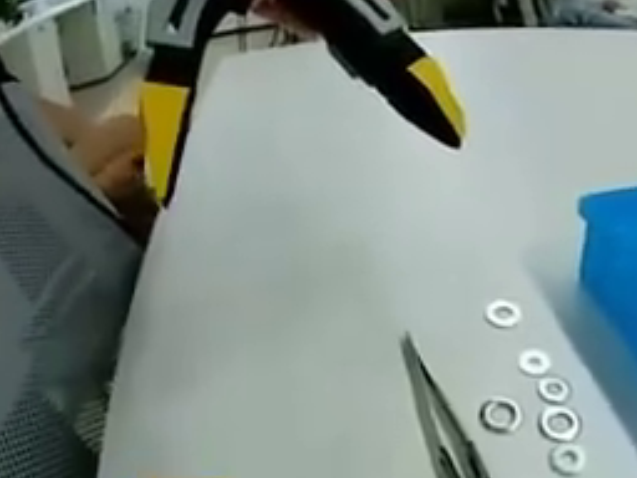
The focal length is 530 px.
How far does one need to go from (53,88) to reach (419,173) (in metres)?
3.488

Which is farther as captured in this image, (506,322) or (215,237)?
(215,237)

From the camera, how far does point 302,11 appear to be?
26.8 cm

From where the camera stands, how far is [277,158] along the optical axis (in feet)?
1.538

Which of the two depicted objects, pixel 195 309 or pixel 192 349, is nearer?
pixel 192 349

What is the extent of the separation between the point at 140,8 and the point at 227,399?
4.683 metres

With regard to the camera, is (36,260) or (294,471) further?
(36,260)

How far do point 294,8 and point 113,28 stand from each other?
445.7cm

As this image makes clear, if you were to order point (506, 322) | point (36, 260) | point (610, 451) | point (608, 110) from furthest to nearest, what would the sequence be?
point (608, 110)
point (36, 260)
point (506, 322)
point (610, 451)

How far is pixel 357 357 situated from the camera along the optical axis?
10.30 inches

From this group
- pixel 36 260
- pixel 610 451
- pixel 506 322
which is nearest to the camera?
pixel 610 451

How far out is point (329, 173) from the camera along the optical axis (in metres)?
0.432

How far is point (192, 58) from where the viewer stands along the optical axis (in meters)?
0.210

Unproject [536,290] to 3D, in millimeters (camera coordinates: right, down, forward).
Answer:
(123, 29, 280)

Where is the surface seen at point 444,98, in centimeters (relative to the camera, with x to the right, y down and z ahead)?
(5.9, -6.9, 24.7)

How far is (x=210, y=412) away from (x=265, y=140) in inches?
12.37

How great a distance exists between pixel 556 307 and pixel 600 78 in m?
0.465

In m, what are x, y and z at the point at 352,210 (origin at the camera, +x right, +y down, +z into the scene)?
(0.024, -0.020, 0.378)

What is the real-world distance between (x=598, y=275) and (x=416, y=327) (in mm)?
104

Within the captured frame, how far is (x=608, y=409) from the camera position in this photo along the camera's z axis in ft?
0.674

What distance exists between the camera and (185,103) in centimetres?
20.6

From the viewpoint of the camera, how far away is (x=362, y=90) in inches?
23.52

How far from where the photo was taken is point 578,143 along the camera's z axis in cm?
42.9
